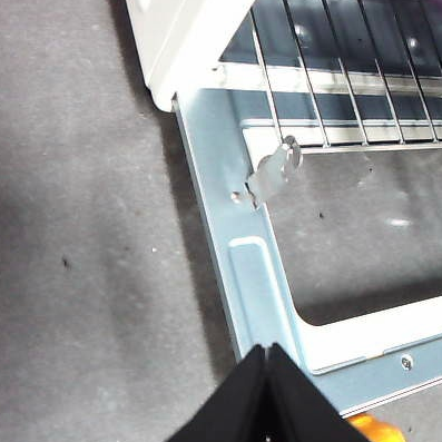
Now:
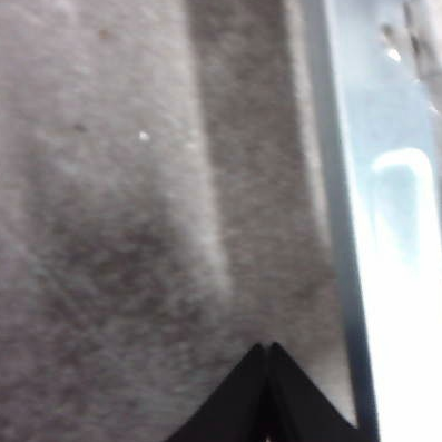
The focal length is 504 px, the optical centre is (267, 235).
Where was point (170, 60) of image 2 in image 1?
[167, 219]
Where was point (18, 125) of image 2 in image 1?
[103, 248]
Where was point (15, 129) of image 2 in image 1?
[102, 250]
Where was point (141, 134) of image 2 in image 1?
[153, 249]
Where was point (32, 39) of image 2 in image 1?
[110, 218]
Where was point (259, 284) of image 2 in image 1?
[218, 316]
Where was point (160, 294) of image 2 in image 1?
[162, 316]
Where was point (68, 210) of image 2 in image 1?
[121, 279]
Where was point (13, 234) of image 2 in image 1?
[100, 287]
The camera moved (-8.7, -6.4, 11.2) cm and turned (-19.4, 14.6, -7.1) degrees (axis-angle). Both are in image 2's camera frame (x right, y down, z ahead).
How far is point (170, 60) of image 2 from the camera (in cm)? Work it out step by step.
Match in image 1: (167, 219)
Lens distortion: small
Corrected for the turn = (167, 219) rotated by (19.4, -14.6, 7.1) degrees = (23, 4)
Parallax in x = 23 - 170 = -147 px
Pixels from centre = 23 - 267 = -244 px
Depth = (focal length · move right - pixels from centre · move ahead) / parallax = (504 · (-8.7) - (-244) · 11.2) / (-147) = (-4384.8 - (-2732.8)) / (-147) = -1652 / (-147) = 11.2 cm
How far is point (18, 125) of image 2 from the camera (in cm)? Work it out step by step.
Match in image 1: (103, 248)
Lens distortion: small
Corrected for the turn = (103, 248) rotated by (19.4, -14.6, 7.1) degrees = (-61, 27)
Parallax in y = 27 - 125 = -98 px
Pixels from centre = 27 - 235 = -208 px
Depth = (focal length · move down - pixels from centre · move ahead) / parallax = (504 · (-6.4) - (-208) · 11.2) / (-98) = (-3225.6 - (-2329.6)) / (-98) = -896 / (-98) = 9.1 cm
